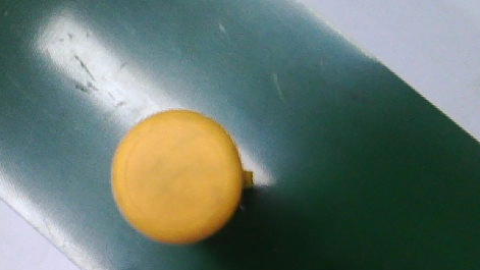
In camera coordinates, the yellow button has a depth of 3.9 in.
The estimated width of the yellow button is 1.1 in.
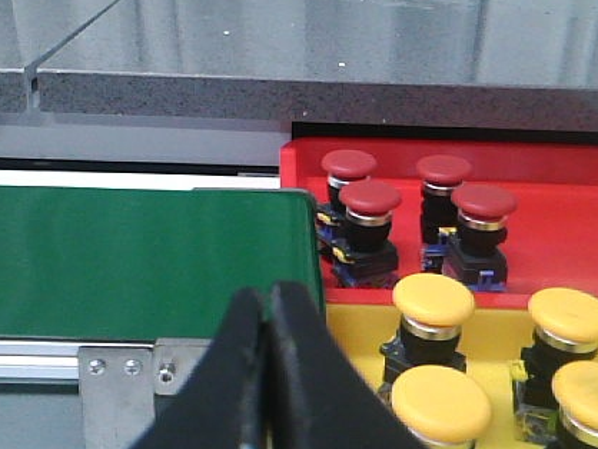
In camera coordinates, the yellow button located at (429, 299) has a depth of 13.0 in.
